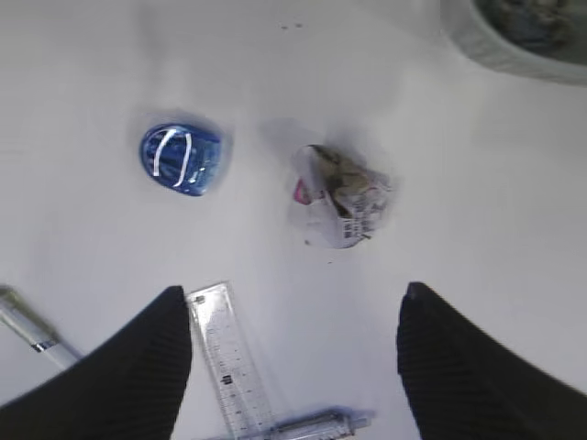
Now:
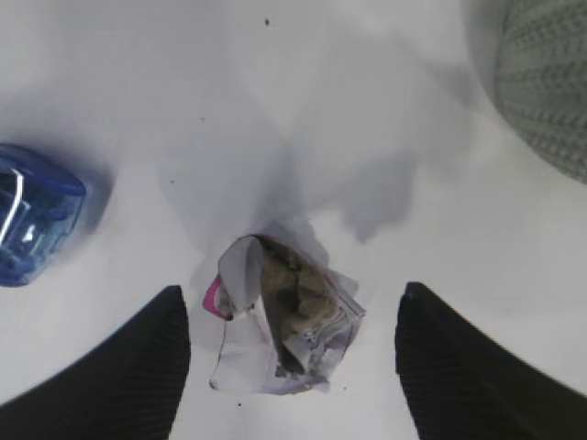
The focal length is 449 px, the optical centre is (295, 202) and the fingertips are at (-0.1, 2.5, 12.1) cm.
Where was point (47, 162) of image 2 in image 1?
[198, 129]
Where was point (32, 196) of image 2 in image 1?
[196, 145]
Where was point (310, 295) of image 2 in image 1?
[348, 175]
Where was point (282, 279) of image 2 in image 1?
[330, 167]
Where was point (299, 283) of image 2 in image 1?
[342, 171]
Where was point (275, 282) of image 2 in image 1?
[327, 169]
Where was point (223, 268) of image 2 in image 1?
[300, 171]
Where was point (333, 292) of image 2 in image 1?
[365, 174]
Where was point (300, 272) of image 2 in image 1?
[341, 164]
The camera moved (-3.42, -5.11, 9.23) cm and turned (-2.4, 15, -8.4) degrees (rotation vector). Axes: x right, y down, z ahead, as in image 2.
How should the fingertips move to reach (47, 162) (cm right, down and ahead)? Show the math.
Match in image 1: (198, 129)
Lens distortion: small
Without the rotation = (198, 129) rotated by (2.4, -15, 8.4) degrees = (78, 77)
Shift in y = 77 - 162 = -85 px
Pixels from centre = 77 - 202 = -125 px
Depth = (focal length * move down - pixels from centre * move ahead) / shift = (449 * (-5.11) - (-125) * 9.23) / (-85) = (-2294.39 - (-1153.75)) / (-85) = -1140.64 / (-85) = 13.4 cm
Right of the camera = (x - centre x) * depth / focal length = (47 - 295) * 13.4 / 449 = -7.4 cm
Down from the camera = (y - centre y) * depth / focal length = (162 - 202) * 13.4 / 449 = -1.2 cm
Offset = (right, down, depth) - fingertips = (-7.4, -1.2, 13.4) - (-0.1, 2.5, 12.1) = (-7.3, -3.7, 1.3) cm
Between the fingers? no
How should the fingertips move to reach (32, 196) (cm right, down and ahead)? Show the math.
Match in image 1: (196, 145)
Lens distortion: small
Without the rotation = (196, 145) rotated by (2.4, -15, 8.4) degrees = (73, 95)
Shift in y = 95 - 196 = -101 px
Pixels from centre = 95 - 202 = -107 px
Depth = (focal length * move down - pixels from centre * move ahead) / shift = (449 * (-5.11) - (-107) * 9.23) / (-101) = (-2294.39 - (-987.61)) / (-101) = -1306.78 / (-101) = 12.9 cm
Right of the camera = (x - centre x) * depth / focal length = (32 - 295) * 12.9 / 449 = -7.6 cm
Down from the camera = (y - centre y) * depth / focal length = (196 - 202) * 12.9 / 449 = -0.2 cm
Offset = (right, down, depth) - fingertips = (-7.6, -0.2, 12.9) - (-0.1, 2.5, 12.1) = (-7.5, -2.7, 0.8) cm
Between the fingers? no
